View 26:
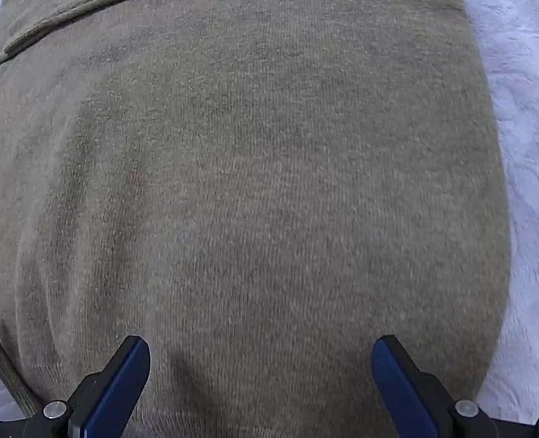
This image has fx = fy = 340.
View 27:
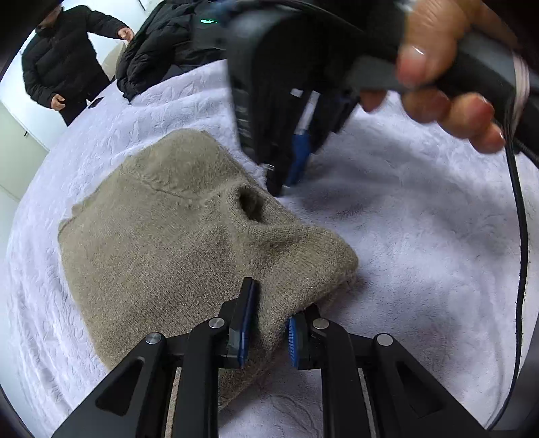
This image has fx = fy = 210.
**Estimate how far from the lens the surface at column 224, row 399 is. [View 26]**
Estimated at 12.6 cm.

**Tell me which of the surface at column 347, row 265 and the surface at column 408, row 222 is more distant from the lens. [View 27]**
The surface at column 408, row 222 is the more distant one.

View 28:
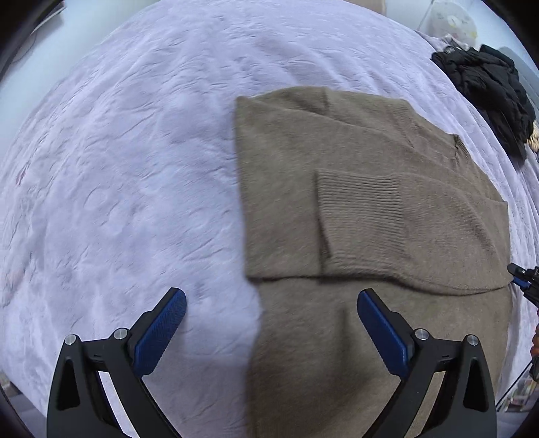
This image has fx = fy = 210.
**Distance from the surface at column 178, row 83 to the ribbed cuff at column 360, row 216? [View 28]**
Around 21.8 cm.

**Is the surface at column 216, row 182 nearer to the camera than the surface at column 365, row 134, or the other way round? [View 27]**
Looks like the surface at column 216, row 182.

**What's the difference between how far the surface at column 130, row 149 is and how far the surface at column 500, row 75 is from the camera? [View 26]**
The gap is 4.7 cm.

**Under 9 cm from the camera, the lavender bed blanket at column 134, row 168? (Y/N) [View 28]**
N

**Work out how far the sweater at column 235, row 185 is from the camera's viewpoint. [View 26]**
It's 14.4 cm away.

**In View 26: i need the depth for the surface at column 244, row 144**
About 14.6 cm.

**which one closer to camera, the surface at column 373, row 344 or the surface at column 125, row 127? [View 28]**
The surface at column 373, row 344, by the look of it.

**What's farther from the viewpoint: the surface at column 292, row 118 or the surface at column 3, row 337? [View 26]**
The surface at column 3, row 337, by depth.

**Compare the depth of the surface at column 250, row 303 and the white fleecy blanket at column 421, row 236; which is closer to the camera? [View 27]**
The surface at column 250, row 303 is closest.

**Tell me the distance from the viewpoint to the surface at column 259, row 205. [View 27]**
Roughly 14.2 cm.

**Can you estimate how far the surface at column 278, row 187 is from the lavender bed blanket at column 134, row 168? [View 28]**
My estimate is 12.0 cm.

